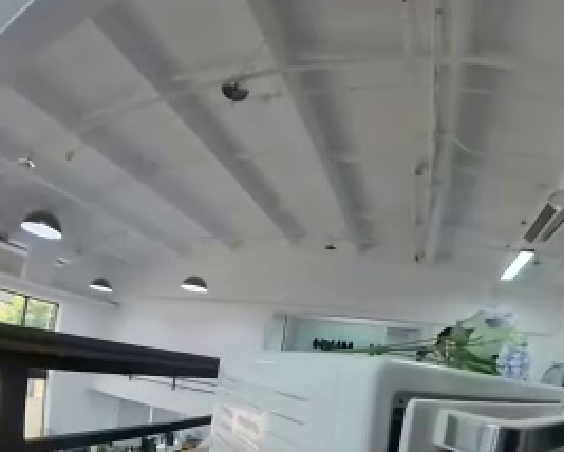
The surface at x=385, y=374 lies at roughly 0.5 feet from the camera.
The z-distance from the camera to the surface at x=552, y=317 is 14.0 feet.
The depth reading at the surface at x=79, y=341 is 2.2 feet.
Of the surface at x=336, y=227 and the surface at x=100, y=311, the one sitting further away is the surface at x=100, y=311.
